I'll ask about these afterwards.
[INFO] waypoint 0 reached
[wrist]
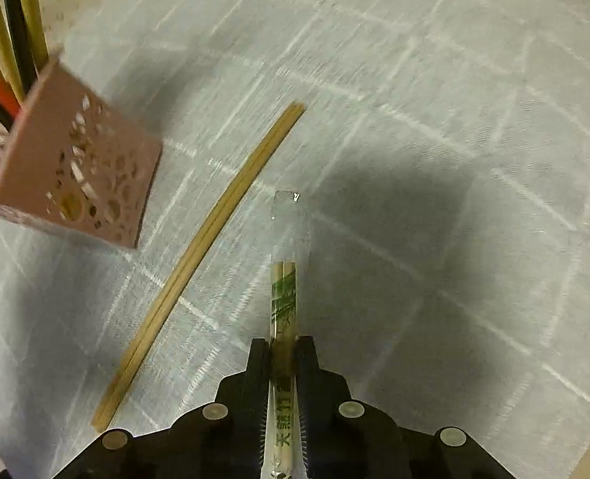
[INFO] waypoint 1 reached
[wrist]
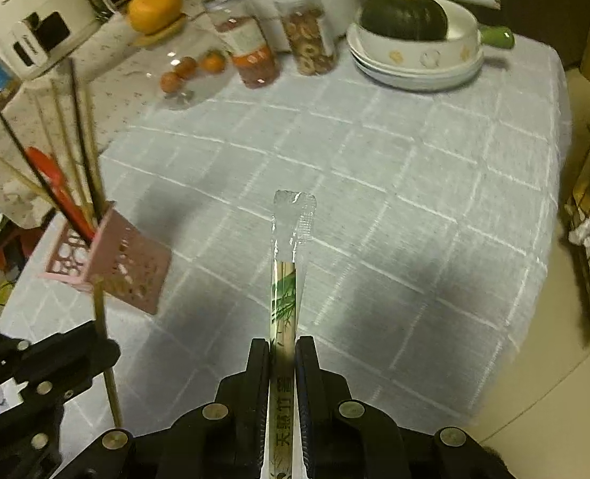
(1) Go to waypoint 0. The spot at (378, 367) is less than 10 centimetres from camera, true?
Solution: no
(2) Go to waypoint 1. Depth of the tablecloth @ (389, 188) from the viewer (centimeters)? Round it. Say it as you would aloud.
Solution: thirty centimetres
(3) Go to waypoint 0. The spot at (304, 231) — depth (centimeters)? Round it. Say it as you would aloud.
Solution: sixteen centimetres
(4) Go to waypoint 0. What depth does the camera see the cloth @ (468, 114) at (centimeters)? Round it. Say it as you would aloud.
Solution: sixteen centimetres
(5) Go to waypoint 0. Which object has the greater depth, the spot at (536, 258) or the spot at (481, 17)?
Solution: the spot at (481, 17)
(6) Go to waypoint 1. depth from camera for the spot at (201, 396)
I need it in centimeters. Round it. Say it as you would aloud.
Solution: twenty-five centimetres
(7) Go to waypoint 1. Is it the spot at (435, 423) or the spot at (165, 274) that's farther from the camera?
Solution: the spot at (165, 274)
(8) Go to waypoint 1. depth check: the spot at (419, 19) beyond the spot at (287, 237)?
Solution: yes
